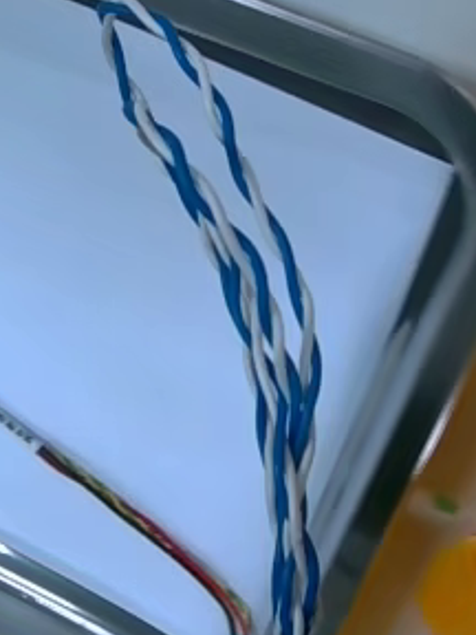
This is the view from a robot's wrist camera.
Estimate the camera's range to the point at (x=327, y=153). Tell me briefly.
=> About 21.9 cm.
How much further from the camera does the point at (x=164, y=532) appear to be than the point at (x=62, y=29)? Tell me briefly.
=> About 6.6 cm.
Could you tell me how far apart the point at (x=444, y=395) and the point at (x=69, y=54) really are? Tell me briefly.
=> I'd say 13.8 cm.
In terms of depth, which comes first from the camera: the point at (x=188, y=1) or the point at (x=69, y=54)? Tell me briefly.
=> It's the point at (x=188, y=1).
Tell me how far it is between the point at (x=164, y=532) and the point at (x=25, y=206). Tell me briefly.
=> The distance is about 12.1 cm.
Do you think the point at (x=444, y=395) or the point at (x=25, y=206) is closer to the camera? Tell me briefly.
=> Should be the point at (x=444, y=395).
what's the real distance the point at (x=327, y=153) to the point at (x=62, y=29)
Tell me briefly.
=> Straight line: 8.2 cm.
